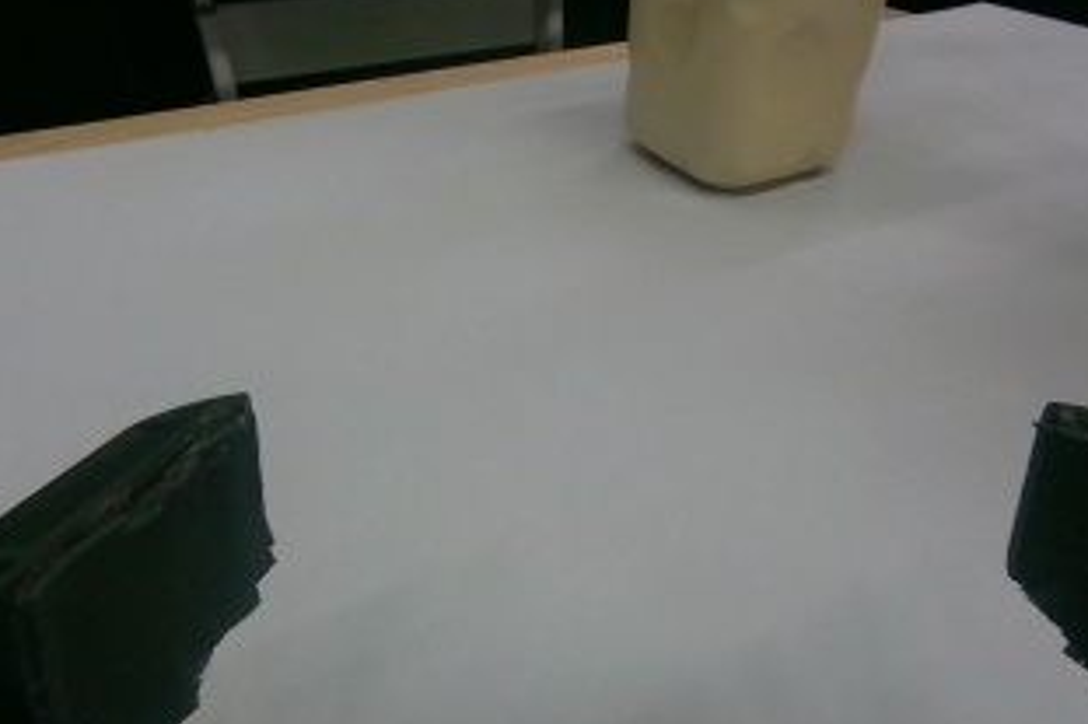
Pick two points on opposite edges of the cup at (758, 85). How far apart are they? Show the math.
Physical size ≈ 9.7 cm
Edge pixels: (627, 85), (858, 85)
Size in the image = 858 - 627 = 231 px
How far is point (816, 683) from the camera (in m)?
0.152
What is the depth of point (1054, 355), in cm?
23.9
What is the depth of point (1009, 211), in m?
0.319
